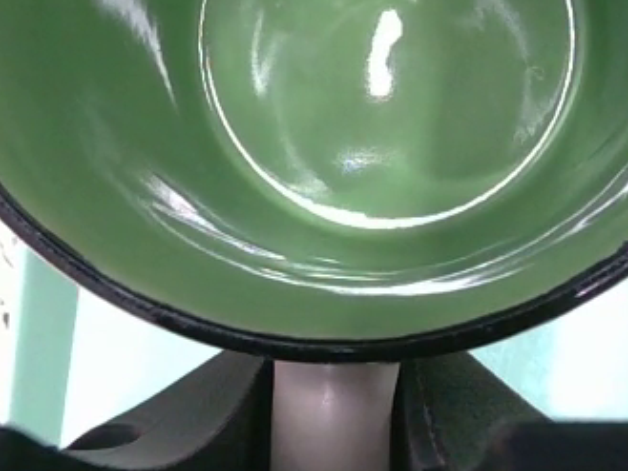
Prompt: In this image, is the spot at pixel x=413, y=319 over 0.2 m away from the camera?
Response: no

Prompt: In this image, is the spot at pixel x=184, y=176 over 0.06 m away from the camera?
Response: yes

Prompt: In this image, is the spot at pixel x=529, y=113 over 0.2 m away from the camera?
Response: no

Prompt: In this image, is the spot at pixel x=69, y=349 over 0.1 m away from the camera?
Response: yes

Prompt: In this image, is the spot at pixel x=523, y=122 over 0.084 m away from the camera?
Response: yes

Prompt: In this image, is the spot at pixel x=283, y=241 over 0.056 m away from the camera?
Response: yes

